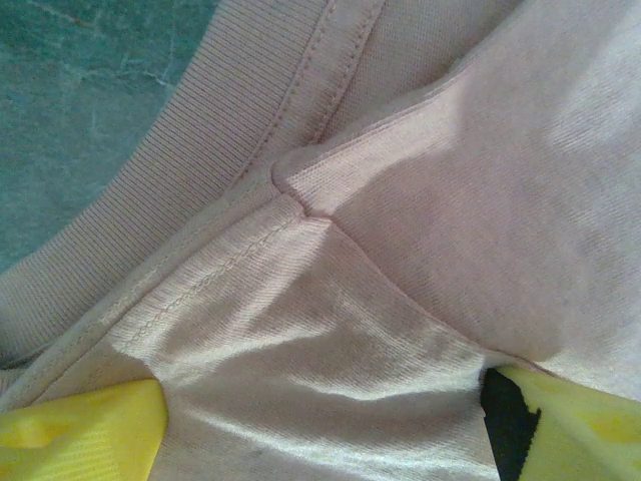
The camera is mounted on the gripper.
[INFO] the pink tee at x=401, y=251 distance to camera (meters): 0.082
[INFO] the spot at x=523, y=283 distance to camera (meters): 0.084
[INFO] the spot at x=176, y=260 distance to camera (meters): 0.079
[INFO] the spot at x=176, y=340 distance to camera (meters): 0.082
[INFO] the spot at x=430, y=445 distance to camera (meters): 0.095
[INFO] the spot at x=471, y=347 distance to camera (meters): 0.086
